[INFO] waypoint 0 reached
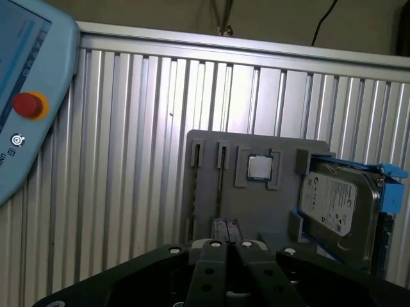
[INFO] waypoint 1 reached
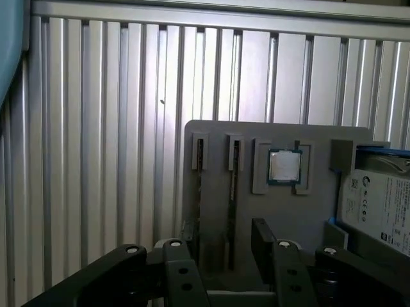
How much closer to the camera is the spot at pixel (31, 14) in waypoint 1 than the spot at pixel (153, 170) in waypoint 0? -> 113 mm
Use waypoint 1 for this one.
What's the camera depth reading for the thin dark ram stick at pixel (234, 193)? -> Roughly 274 mm
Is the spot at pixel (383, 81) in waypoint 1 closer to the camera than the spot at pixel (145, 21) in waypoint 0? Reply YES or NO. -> YES
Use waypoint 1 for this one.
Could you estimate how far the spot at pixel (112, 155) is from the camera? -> Roughly 273 mm
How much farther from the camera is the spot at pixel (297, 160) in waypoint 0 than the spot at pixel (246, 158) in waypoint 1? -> 95 mm
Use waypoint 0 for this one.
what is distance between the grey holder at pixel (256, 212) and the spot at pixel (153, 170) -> Roughly 163 mm
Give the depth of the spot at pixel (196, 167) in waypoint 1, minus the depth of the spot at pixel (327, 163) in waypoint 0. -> -57 mm
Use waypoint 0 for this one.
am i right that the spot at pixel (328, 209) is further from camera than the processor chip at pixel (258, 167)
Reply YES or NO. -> NO
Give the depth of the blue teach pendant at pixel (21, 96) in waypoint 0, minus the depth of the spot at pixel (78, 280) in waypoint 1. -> 219 mm
